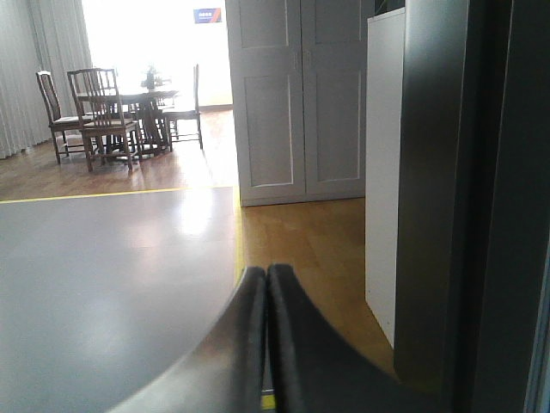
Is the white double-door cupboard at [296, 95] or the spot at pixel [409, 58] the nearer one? the spot at pixel [409, 58]
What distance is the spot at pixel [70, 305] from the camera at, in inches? around 73.6 inches
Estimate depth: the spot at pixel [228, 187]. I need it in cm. around 324.3 centimeters
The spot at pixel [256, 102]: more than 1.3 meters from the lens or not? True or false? true
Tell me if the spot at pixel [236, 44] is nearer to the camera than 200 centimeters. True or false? false
